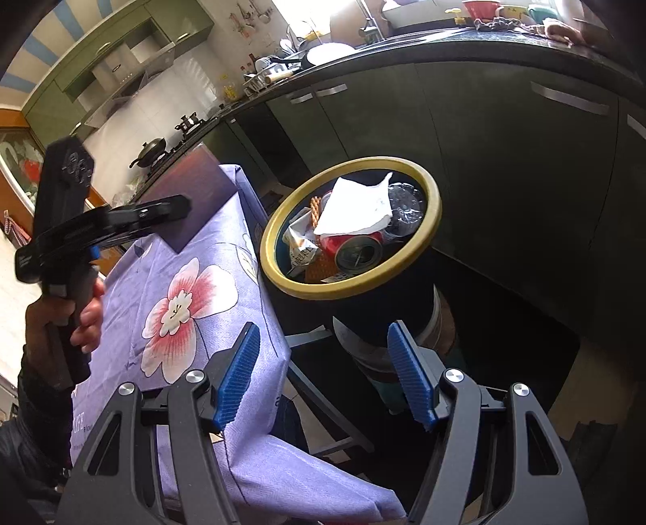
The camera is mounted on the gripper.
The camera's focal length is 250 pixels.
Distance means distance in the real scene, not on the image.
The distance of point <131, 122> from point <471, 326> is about 111 inches.
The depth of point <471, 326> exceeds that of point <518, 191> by 12 inches.
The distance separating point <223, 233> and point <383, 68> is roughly 19 inches.
